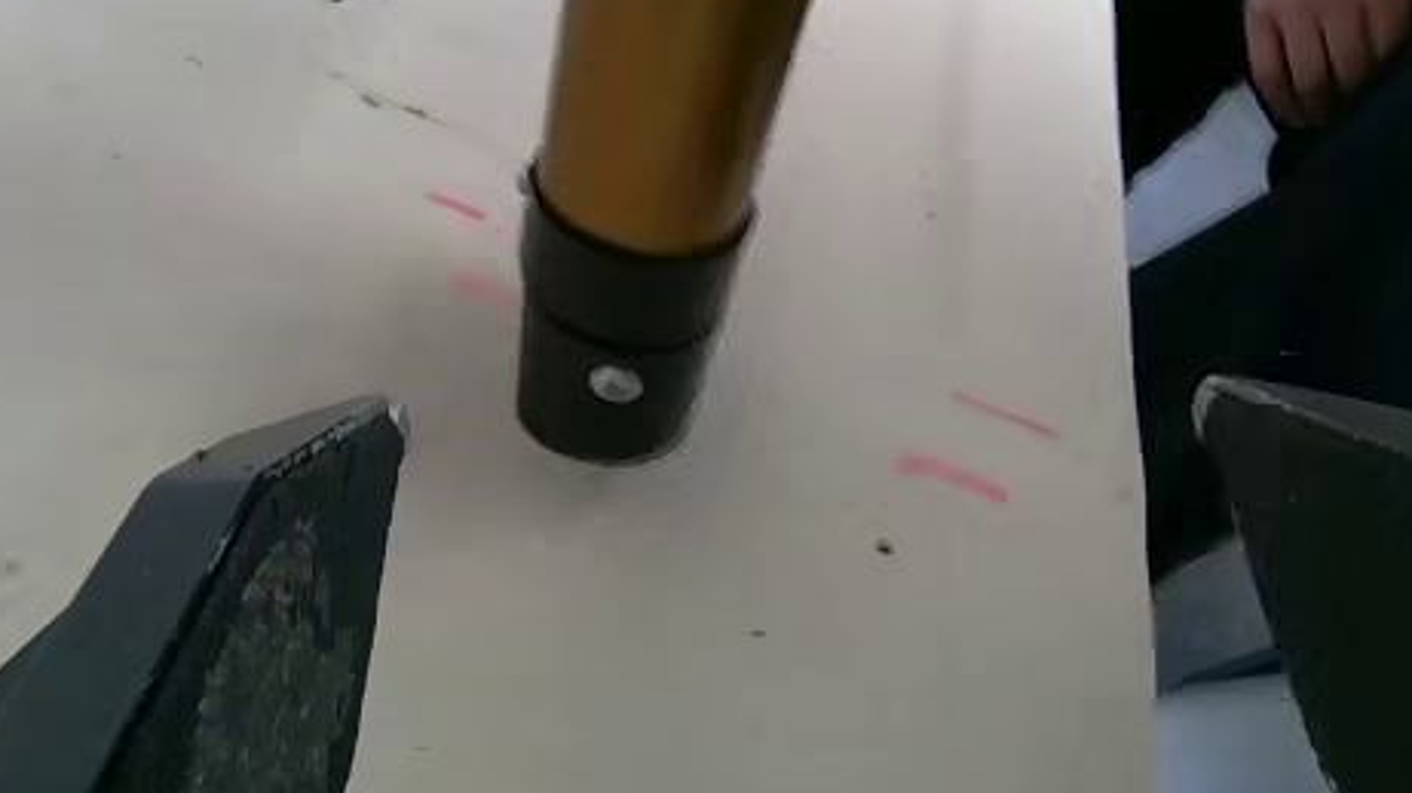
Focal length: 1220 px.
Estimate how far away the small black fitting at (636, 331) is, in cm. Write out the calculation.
Real size ≈ 2.5 cm
Edge pixels: (525, 308), (708, 346)
Size in pixels = √((708 − 525)² + (346 − 308)²) = 187 px
Depth = focal length × real size / size in pixels = 1220 × 2.5 / 187 = 16.3 cm
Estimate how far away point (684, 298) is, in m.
0.155
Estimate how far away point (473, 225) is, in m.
0.205
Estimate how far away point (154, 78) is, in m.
0.209
